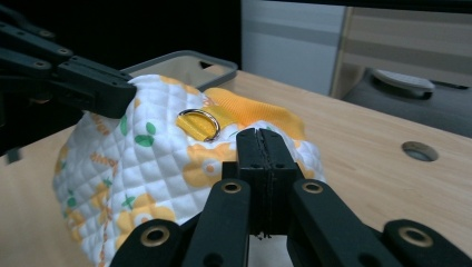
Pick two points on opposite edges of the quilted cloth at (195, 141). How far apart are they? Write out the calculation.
Actual size ≈ 17.7 cm
Edge pixels: (57, 196), (282, 108)
Size in pixels = √((282 − 57)² + (196 − 108)²) = 242 px
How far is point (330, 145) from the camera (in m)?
0.396
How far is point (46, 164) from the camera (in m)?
0.401
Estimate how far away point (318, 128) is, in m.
0.435
